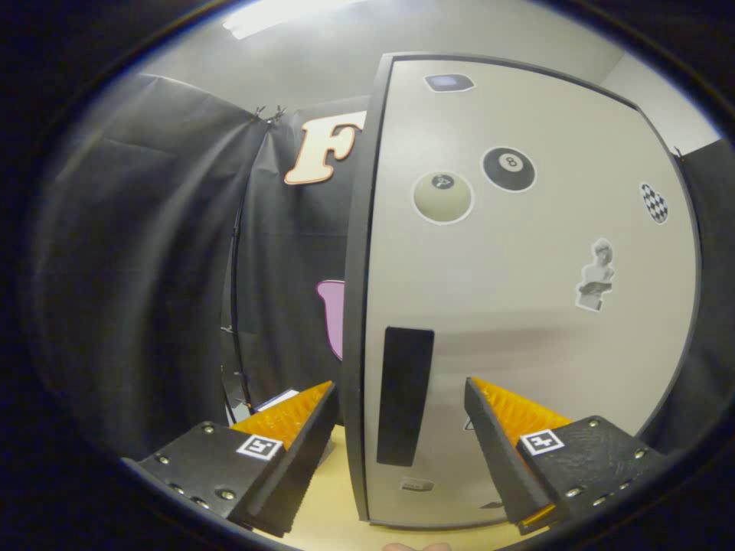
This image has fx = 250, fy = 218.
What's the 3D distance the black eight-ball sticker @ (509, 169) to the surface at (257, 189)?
83.0 centimetres
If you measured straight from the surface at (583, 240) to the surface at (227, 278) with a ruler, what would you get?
87.7 centimetres
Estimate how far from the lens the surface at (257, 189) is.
77.8 centimetres
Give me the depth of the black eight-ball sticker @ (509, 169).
16.6 centimetres
